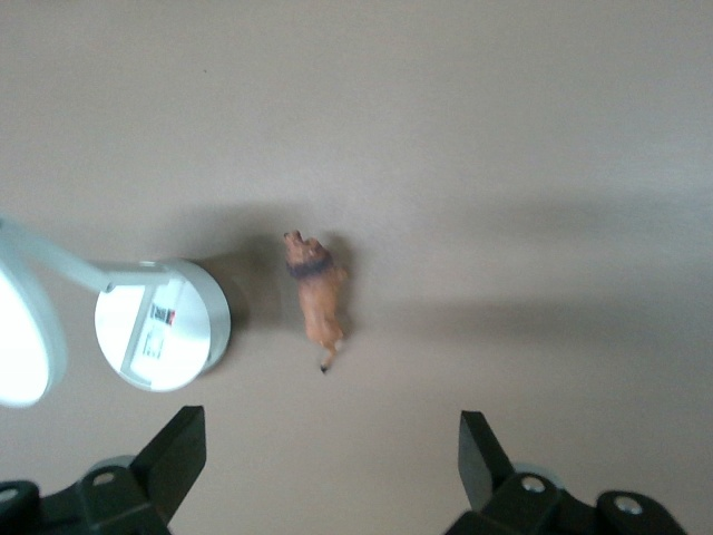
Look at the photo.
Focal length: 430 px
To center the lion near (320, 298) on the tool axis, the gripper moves 2.0 cm to the left and 2.8 cm up.
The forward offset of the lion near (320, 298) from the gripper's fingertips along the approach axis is 17.0 cm.
